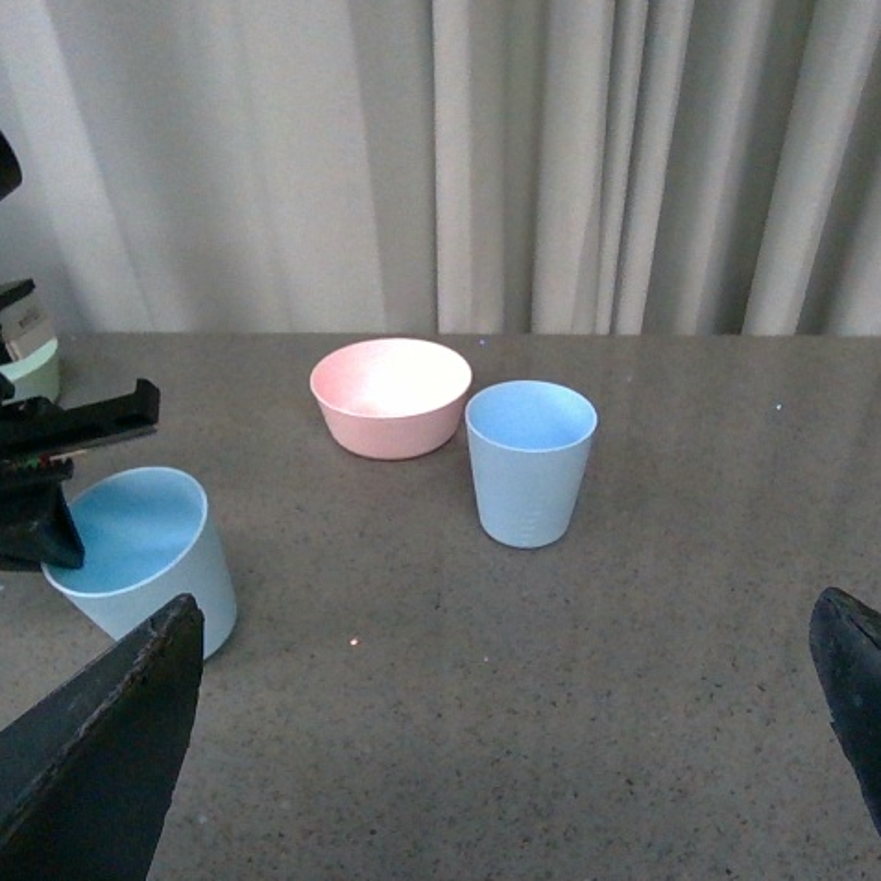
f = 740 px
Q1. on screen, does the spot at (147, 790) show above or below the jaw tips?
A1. below

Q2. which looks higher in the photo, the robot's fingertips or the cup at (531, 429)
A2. the cup at (531, 429)

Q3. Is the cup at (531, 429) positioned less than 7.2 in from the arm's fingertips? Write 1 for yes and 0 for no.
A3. 0

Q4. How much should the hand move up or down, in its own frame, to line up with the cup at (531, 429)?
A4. down: 6.3 in

